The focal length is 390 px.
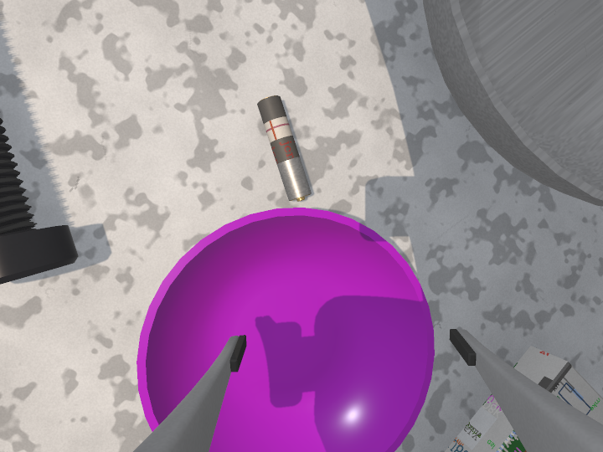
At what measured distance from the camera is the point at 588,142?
19.0 cm

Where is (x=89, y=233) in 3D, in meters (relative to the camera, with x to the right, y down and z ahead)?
(-0.087, 0.003, 0.160)

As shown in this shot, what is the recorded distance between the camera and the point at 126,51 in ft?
0.53

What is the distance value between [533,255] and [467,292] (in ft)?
0.14

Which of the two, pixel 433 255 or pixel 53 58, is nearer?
pixel 53 58

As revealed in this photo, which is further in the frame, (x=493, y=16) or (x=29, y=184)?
(x=493, y=16)

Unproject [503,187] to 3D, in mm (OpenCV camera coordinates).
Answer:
(101, -19, 195)

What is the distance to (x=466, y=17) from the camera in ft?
0.60

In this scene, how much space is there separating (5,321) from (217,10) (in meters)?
0.15

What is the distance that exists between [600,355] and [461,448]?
94 millimetres

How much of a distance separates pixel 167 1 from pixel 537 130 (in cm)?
18.0

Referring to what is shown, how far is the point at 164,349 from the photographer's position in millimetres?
147

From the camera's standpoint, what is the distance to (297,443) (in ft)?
0.54

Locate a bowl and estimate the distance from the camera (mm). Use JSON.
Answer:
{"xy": [301, 331], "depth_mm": 173}

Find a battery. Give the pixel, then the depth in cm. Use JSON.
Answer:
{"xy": [284, 148], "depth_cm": 16.4}

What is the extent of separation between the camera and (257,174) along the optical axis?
17.2 centimetres

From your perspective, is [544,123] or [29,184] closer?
[29,184]

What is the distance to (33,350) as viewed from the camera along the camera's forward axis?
0.16 meters

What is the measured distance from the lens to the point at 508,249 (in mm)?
197
